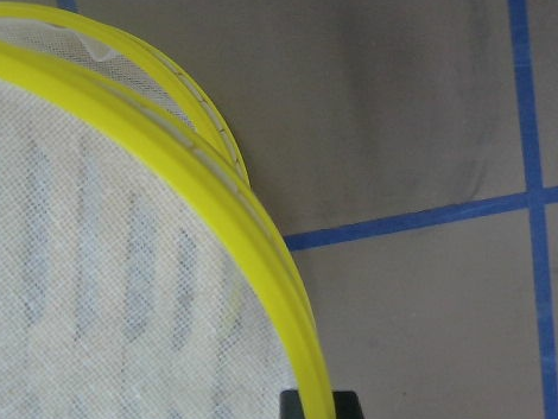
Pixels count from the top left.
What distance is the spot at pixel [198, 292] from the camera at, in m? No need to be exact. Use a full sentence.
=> Looking through the camera, the spot at pixel [198, 292] is about 0.15m away.
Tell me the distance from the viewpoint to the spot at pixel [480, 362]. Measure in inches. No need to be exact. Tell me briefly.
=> The depth of the spot at pixel [480, 362] is 13in.
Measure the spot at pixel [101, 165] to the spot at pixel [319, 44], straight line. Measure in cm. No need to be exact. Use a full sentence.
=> Measured point to point, the spot at pixel [101, 165] and the spot at pixel [319, 44] are 19cm apart.
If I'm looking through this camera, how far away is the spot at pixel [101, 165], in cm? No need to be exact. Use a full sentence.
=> The spot at pixel [101, 165] has a depth from the camera of 14cm.
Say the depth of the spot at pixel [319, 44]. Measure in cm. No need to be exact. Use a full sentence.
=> The estimated depth of the spot at pixel [319, 44] from the camera is 30cm.
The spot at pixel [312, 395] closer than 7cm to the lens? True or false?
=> False
